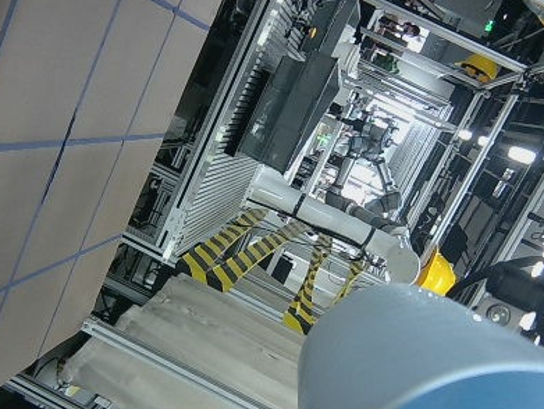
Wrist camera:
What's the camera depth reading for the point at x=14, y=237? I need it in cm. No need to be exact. 92 centimetres
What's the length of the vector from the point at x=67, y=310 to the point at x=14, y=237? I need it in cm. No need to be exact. 43 centimetres
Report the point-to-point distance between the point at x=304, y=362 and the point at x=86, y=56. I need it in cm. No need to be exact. 78 centimetres
